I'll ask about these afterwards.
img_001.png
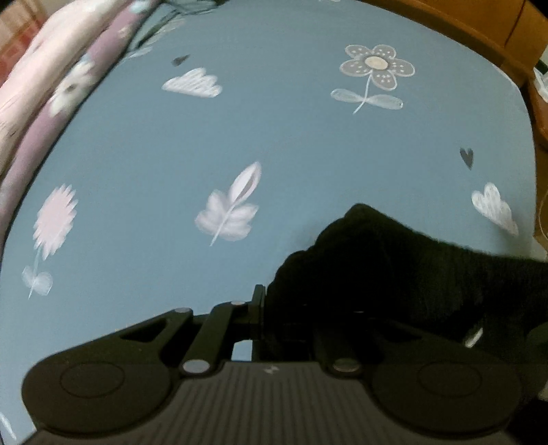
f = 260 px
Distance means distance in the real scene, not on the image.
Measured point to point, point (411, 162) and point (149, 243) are 41 centimetres apart.
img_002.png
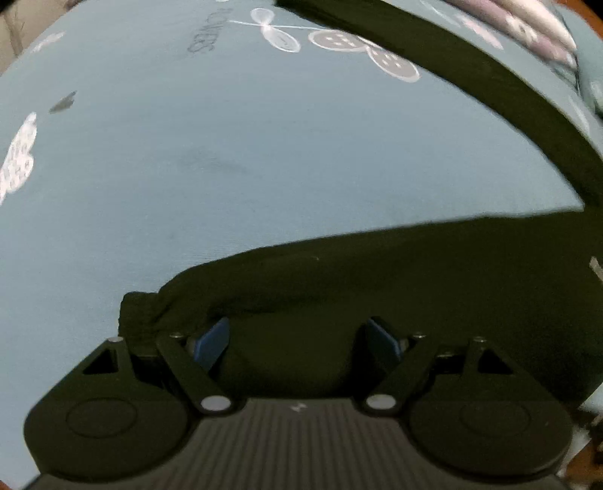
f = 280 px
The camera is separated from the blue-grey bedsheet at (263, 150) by 20 centimetres.
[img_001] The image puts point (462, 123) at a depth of 36 centimetres.
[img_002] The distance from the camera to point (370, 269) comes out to 17 centimetres.
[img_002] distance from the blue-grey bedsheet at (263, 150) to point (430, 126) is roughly 17 centimetres
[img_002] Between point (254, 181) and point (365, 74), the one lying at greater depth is point (365, 74).
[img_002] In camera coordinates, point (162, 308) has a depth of 15 centimetres.
